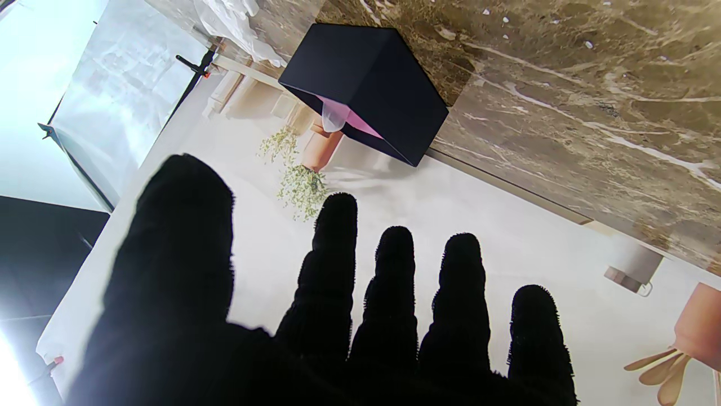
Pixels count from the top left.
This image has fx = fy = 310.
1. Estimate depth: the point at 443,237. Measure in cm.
60.4cm.
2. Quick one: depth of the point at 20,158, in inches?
90.2in.
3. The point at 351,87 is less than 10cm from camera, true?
No.
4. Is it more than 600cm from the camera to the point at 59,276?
No.
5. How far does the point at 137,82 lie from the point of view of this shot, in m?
1.876m.
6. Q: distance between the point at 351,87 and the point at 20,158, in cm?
332.0cm.
